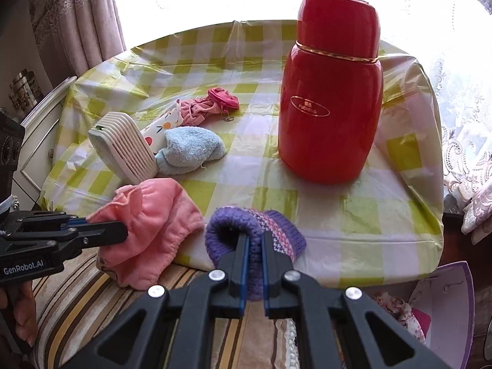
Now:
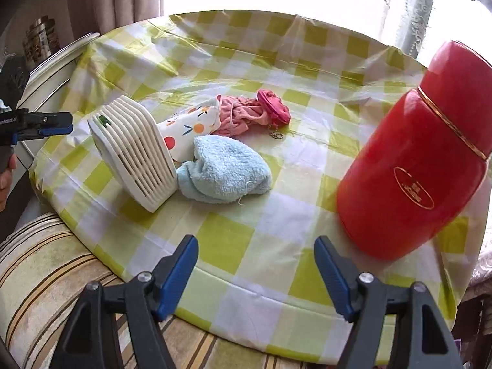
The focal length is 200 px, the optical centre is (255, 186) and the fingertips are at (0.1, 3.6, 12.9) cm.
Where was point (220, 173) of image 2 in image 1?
[182, 146]
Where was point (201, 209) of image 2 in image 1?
[176, 179]
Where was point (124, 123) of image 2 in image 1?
[114, 124]
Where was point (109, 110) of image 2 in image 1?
[101, 121]
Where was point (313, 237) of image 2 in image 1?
[263, 179]
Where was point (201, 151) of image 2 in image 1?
[168, 136]
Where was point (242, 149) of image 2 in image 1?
[198, 130]
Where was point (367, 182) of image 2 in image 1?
[288, 124]
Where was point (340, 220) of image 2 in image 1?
[284, 162]
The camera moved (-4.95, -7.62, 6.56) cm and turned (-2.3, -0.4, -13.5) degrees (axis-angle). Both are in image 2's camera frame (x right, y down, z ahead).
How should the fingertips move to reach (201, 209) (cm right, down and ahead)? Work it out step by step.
Match in image 1: (176, 179)
Lens distortion: small
With the camera's turn undone = (176, 179) rotated by (2.3, 0.4, 13.5) degrees = (182, 153)
Parallax in y = 153 - 209 = -56 px
Pixels from centre = 153 - 186 = -33 px
Depth = (focal length * move down - pixels from centre * move ahead) / parallax = (200 * (-7.62) - (-33) * 6.56) / (-56) = (-1524 - (-216.48)) / (-56) = -1307.52 / (-56) = 23.3 cm
Right of the camera: about -6.5 cm
Down from the camera: about 2.7 cm
Offset = (right, down, depth) - fingertips = (-6.5, 2.7, 23.3) - (0.1, 3.6, 12.9) = (-6.6, -0.9, 10.4) cm
Between the fingers? no
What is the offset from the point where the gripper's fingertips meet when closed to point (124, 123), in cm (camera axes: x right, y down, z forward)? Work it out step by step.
Match in image 1: (114, 124)
Lens distortion: too large to triangulate
Estimated depth: about 13.9 cm
Right of the camera: about -11.3 cm
Down from the camera: about -5.4 cm
Offset = (right, down, depth) - fingertips = (-11.3, -5.4, 13.9) - (0.1, 3.6, 12.9) = (-11.4, -9.0, 1.0) cm
Between the fingers? no
